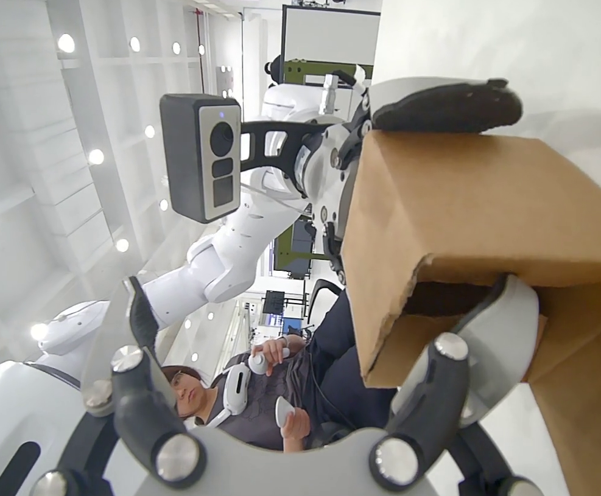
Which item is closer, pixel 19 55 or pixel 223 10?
pixel 19 55

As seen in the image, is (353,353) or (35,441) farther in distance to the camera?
(353,353)

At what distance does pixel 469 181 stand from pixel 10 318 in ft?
17.731

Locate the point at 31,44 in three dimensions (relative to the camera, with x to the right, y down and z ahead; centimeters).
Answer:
(-359.8, -274.2, 354.5)

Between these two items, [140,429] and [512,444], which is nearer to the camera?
[140,429]

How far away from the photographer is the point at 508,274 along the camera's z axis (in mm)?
79

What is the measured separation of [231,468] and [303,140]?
215 millimetres

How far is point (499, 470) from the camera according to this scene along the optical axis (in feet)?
0.233

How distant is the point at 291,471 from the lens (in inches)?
2.23

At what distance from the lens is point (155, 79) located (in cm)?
552.4

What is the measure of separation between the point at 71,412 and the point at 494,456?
0.468 meters

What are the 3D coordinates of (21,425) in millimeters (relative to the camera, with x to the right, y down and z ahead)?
(-321, 202, 296)

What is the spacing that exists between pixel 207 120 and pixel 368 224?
0.337ft

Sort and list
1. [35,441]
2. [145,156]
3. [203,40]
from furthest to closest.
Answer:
1. [203,40]
2. [145,156]
3. [35,441]

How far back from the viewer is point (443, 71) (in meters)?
0.224

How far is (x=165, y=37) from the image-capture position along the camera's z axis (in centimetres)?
564.3

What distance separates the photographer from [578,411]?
9.3 cm

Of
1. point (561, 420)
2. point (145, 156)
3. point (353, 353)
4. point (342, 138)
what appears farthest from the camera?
point (145, 156)

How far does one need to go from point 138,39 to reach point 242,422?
21.405 feet

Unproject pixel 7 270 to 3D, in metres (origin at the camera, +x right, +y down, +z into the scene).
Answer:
(-3.951, 0.292, 3.617)

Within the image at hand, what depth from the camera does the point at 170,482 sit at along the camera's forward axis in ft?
0.165

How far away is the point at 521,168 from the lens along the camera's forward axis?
0.104 m

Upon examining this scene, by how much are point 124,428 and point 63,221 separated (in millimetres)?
5463
